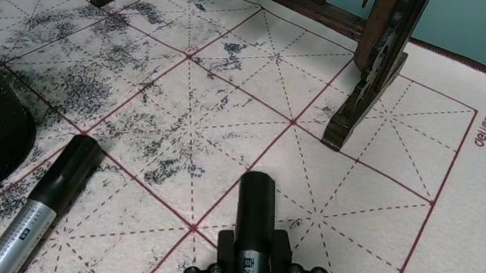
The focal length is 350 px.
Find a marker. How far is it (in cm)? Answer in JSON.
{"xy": [59, 186], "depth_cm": 18.7}
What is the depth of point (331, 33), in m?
0.31
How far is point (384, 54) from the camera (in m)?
0.20
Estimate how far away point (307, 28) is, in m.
0.31
